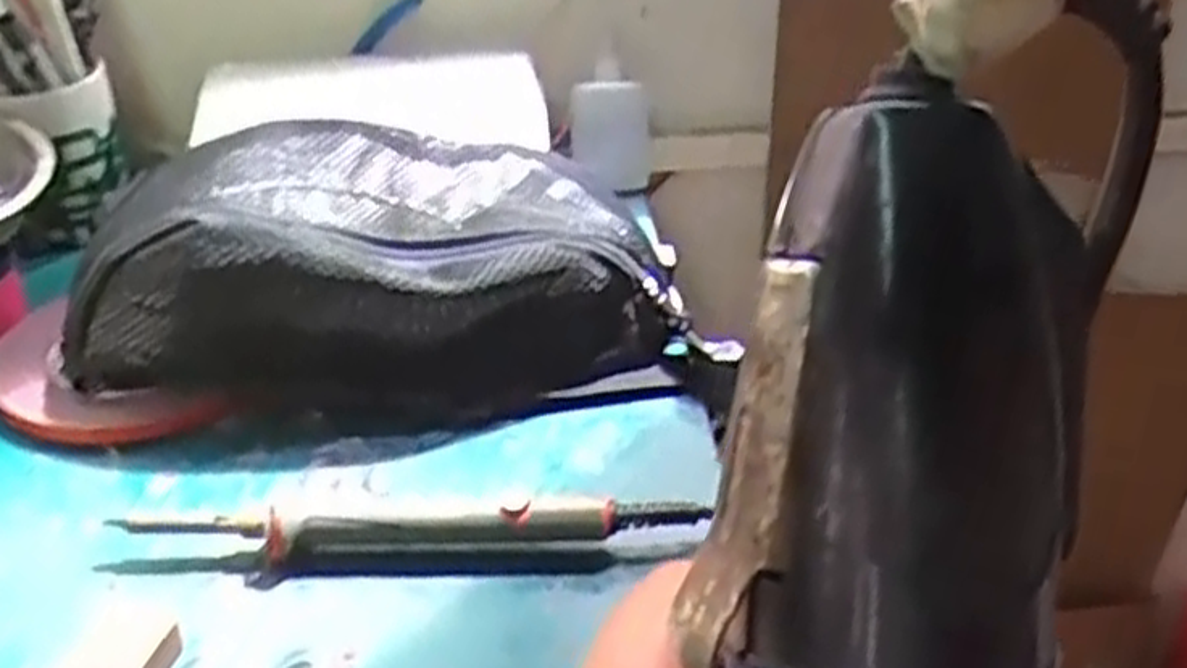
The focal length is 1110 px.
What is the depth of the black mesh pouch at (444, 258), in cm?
54.5
